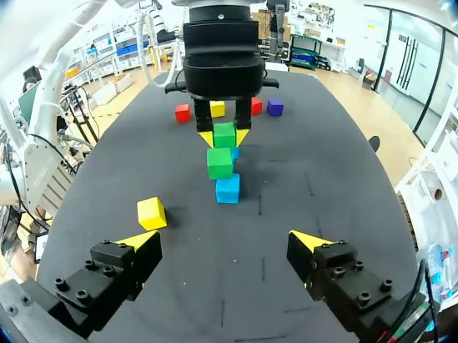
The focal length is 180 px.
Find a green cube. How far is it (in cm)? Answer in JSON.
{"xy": [218, 157], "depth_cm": 22.0}
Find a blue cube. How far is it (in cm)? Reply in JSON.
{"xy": [228, 188], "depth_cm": 22.5}
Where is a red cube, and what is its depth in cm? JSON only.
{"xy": [183, 115], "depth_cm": 36.5}
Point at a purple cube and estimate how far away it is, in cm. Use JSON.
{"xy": [276, 106], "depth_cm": 37.3}
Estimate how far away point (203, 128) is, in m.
0.231
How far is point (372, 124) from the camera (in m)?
1.882
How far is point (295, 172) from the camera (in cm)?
28.0
